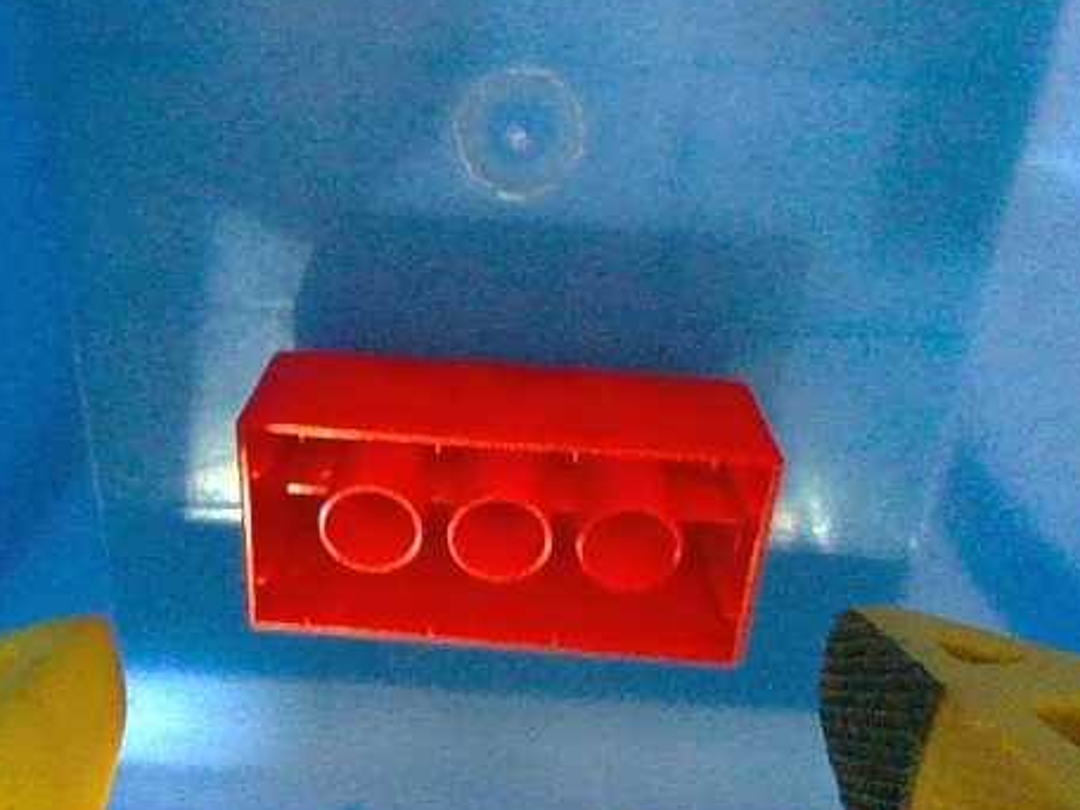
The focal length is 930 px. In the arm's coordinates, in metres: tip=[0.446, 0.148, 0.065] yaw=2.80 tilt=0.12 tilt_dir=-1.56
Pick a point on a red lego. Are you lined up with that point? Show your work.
Red lego: pixel (434, 500)
Where the gripper would land: (479, 523)
Offset right in the picture ≈ -0.006 m
Offset up in the picture ≈ 0.001 m
Picture right, in the arm's axes = (cos(yaw), sin(yaw)) = (cos(2.80), sin(2.80)) = (-0.942, 0.335)
Picture up, in the arm's axes = (-sin(yaw), cos(yaw)) = (-0.335, -0.942)
Move = offset right * picture right + offset up * picture up = -0.006 * (-0.942, 0.335) + 0.001 * (-0.335, -0.942) = (0.005, -0.003) m
New position = tip + move = (0.446, 0.148) + (0.005, -0.003) = (0.451, 0.145) m
Length of the move = sqrt(0.005^2 + (-0.003)^2) = 0.006 m
Lined up (within 0.02 m)? 0.006 < 0.02, so yes
